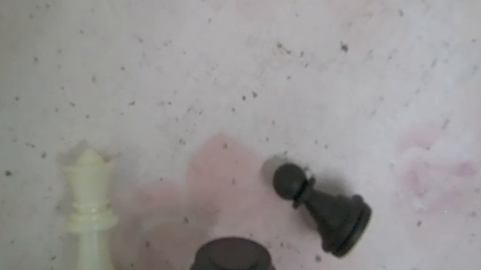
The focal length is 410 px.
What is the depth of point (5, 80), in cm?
10.8
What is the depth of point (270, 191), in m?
0.111
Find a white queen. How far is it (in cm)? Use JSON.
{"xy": [90, 259], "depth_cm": 10.0}
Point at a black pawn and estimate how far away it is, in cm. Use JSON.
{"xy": [325, 204], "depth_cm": 10.5}
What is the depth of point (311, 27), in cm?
10.9
